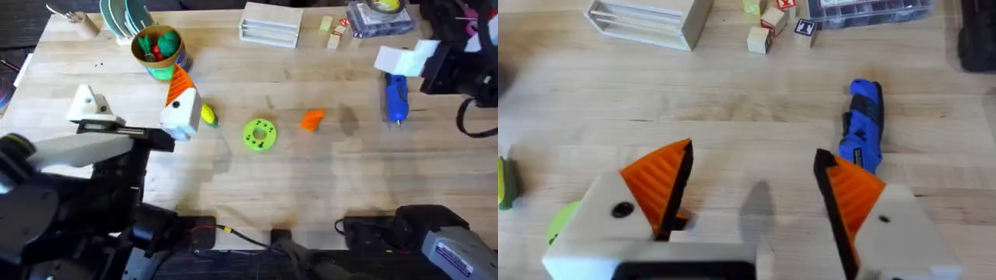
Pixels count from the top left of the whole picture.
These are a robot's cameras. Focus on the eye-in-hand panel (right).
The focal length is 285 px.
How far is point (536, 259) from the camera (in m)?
0.41
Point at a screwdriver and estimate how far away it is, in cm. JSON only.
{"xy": [862, 124], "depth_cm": 38.0}
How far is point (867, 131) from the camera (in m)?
0.37
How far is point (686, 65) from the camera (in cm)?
48.4
